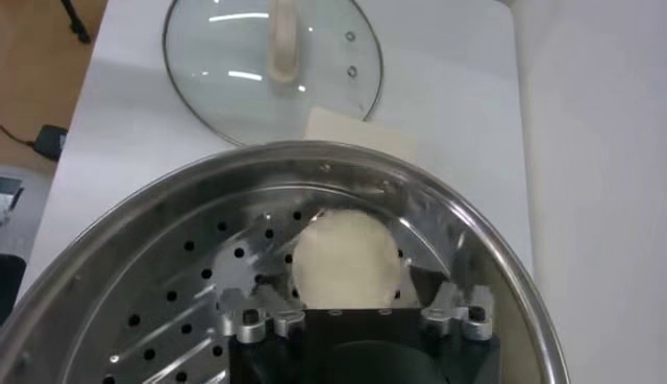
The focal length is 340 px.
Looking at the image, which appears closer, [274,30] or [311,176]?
[311,176]

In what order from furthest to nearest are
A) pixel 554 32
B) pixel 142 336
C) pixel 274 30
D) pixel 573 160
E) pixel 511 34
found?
pixel 511 34 > pixel 554 32 > pixel 573 160 > pixel 274 30 > pixel 142 336

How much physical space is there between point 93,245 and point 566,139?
0.553 metres

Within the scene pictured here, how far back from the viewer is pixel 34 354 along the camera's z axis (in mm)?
162

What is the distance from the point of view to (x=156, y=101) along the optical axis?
0.403 meters

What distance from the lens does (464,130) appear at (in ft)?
1.653

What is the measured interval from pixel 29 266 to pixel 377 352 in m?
0.374

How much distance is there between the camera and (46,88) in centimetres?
103.7

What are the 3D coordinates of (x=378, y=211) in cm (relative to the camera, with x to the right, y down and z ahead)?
(3.2, 1.0, 25.6)

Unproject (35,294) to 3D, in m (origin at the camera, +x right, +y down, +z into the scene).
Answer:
(-0.131, 0.042, 0.148)

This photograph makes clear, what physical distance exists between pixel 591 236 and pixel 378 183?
0.350 m

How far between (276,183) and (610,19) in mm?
500

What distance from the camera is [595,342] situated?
0.401 metres

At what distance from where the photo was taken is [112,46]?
405 millimetres

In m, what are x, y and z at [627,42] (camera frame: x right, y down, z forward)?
(0.359, -0.192, 0.419)

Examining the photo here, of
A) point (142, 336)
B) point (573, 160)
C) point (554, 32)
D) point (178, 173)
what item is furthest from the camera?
point (554, 32)

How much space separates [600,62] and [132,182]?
59.8 centimetres

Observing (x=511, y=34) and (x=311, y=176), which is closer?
(x=311, y=176)

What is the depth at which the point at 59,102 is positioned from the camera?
40.82 inches

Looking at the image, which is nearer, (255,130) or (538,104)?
(255,130)

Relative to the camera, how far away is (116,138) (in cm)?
38.1

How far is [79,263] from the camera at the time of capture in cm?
15.9

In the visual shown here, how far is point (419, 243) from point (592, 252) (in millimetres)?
298
